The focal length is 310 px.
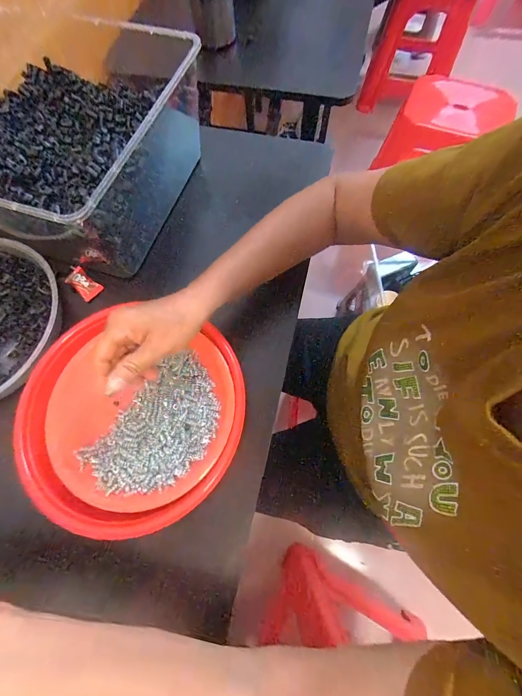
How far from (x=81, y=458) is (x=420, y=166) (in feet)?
1.402

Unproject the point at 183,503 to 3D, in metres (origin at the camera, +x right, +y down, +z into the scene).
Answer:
(-0.075, 0.148, 0.301)

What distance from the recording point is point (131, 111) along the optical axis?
404 millimetres

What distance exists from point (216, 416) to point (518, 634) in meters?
0.257

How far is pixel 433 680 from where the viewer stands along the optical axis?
0.603 ft

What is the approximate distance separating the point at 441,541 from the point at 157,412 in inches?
10.77

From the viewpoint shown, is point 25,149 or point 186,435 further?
point 25,149

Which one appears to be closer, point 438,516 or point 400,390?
point 438,516

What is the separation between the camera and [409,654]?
222mm

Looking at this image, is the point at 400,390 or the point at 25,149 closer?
the point at 400,390

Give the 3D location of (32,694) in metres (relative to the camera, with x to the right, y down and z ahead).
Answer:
(-0.137, 0.207, 0.193)

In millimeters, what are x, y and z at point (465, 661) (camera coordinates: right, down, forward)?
(114, 175, 184)

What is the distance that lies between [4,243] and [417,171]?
19.06 inches

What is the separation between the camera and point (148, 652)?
0.227m

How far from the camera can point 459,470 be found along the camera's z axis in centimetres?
24.5

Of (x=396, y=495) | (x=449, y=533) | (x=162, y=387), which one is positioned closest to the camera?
(x=449, y=533)

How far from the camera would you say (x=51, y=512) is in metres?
0.302

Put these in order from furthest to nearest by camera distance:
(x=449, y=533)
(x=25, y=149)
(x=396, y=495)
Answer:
1. (x=25, y=149)
2. (x=396, y=495)
3. (x=449, y=533)

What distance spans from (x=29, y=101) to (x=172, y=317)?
0.447 m

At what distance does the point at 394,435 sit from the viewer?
30.8 centimetres

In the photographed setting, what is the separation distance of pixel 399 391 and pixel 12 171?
20.59 inches

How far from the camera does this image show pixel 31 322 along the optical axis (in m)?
0.380

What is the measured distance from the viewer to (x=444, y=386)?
26.1cm
